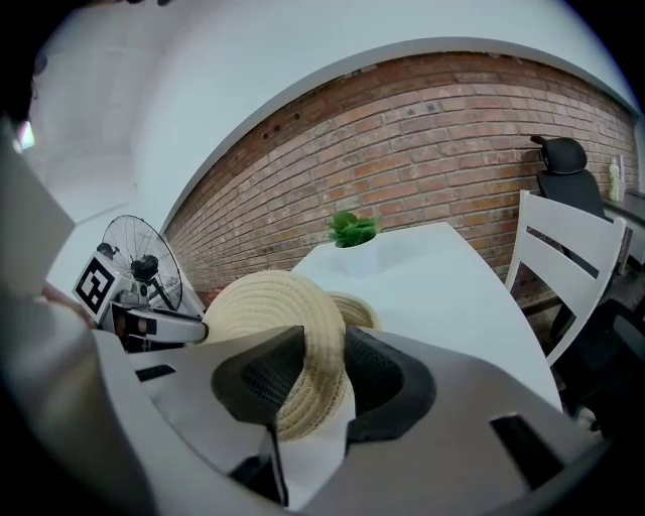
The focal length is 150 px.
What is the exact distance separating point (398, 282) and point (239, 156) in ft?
3.303

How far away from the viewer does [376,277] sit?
0.364m

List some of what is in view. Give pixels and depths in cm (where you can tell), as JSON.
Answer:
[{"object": "lid", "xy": [265, 303]}, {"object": "box", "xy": [358, 308], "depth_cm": 18.8}, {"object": "fan", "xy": [140, 267]}]

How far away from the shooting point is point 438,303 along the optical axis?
8.74 inches

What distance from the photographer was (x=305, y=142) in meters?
0.591

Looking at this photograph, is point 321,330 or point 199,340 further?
point 199,340

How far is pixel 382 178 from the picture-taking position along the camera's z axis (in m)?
0.555

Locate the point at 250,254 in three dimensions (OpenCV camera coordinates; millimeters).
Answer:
(-530, -11, 1041)

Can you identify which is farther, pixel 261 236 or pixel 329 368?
pixel 261 236

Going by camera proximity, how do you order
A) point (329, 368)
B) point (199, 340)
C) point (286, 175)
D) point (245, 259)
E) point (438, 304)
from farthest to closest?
point (245, 259) > point (286, 175) > point (438, 304) > point (199, 340) > point (329, 368)

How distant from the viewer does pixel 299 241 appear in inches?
32.84

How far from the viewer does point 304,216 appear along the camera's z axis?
29.70 inches

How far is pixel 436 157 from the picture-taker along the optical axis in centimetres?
44.1

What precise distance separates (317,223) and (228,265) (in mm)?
989

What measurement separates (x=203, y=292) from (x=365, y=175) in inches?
97.50

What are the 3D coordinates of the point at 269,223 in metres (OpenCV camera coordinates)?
(-0.318, -0.193, 0.858)

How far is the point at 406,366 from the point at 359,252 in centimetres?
28.9

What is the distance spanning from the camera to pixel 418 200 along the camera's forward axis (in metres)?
0.537
